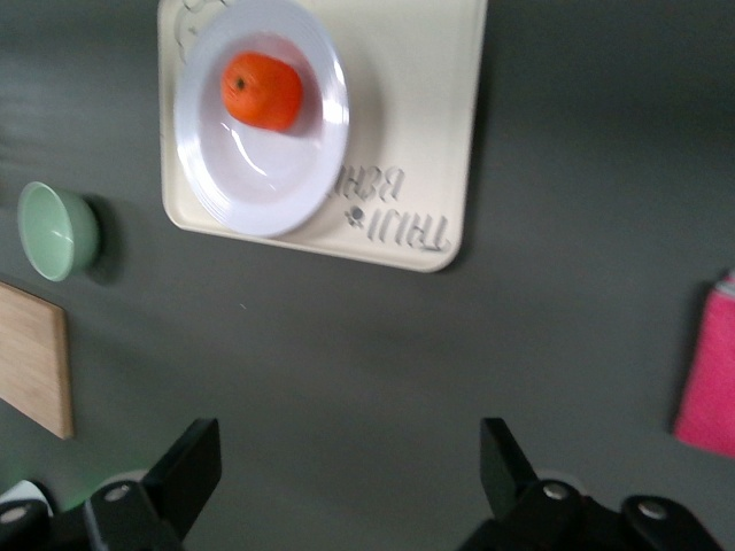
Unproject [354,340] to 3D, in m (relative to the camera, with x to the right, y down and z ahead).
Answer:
(-0.017, 0.064, 0.447)

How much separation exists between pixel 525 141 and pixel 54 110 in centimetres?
68.1

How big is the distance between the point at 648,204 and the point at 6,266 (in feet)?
3.293

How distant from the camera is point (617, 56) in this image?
0.988 feet

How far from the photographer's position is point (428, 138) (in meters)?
0.376

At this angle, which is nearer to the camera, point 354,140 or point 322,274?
point 354,140

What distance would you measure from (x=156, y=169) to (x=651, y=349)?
1.853 feet

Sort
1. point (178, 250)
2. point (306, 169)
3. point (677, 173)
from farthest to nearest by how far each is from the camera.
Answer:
point (178, 250)
point (306, 169)
point (677, 173)

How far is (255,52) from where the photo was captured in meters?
0.399

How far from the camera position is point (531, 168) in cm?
33.9

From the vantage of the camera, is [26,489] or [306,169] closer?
[306,169]

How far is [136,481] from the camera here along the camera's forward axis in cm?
11.6

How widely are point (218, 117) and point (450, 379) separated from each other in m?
0.374

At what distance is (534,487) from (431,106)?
1.073 ft

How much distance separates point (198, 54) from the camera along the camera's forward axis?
47.2 cm

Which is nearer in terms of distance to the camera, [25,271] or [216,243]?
[216,243]

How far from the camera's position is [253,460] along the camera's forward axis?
55.2cm

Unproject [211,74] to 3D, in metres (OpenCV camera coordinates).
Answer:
(-0.172, -0.219, 0.475)

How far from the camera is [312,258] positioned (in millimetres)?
458

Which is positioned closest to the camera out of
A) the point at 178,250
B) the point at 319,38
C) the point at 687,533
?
the point at 687,533

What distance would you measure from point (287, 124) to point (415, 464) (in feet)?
1.160

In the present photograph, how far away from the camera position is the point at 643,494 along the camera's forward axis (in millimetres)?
334

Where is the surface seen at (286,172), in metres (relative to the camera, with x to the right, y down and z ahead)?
(-0.088, -0.108, 0.458)
